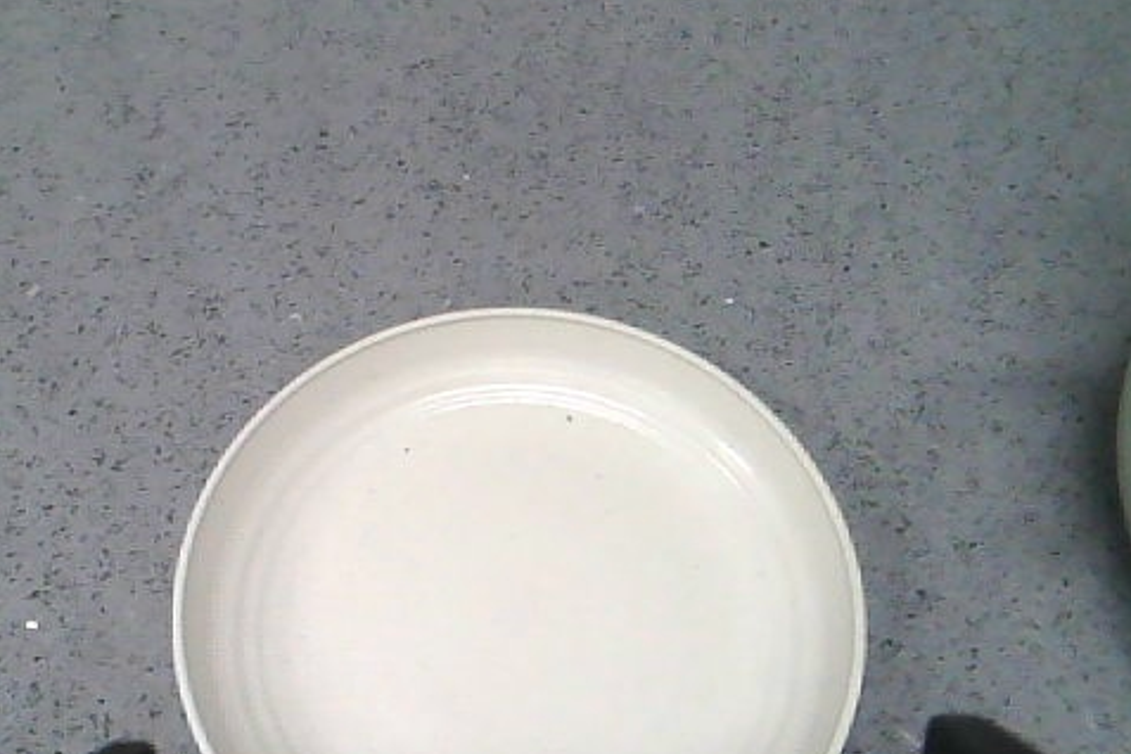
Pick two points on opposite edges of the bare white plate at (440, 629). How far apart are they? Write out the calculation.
Actual span ≈ 19.1 cm
Edges: (174, 629), (864, 629)
Span in the image = 864 − 174 = 690 px
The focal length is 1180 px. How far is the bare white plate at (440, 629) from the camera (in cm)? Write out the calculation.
Depth = focal length × actual span ÷ span in the image = 1180 × 19.1 ÷ 690 = 32.7 cm
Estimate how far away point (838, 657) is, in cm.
33.2
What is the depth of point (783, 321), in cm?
41.8
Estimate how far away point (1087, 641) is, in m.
0.36
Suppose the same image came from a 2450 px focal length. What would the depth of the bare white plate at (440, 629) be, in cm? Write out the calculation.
Depth = focal length × actual span ÷ span in the image = 2450 × 19.1 ÷ 690 = 67.8 cm
